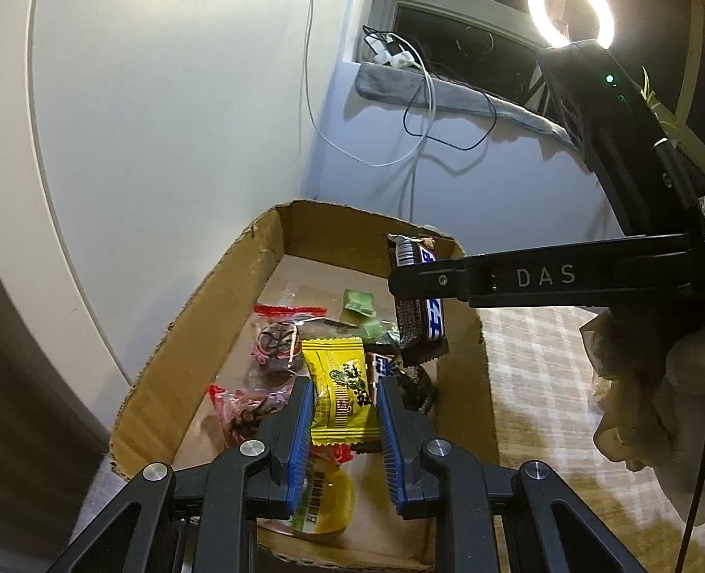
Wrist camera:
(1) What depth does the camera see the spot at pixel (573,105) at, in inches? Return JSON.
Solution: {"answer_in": 3.4}
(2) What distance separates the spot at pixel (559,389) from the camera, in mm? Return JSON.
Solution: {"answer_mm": 246}
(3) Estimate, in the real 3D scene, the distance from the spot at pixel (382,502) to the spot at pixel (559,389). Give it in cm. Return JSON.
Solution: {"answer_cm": 19.9}
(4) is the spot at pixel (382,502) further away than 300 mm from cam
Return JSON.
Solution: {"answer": false}
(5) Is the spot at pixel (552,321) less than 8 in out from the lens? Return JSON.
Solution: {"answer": false}
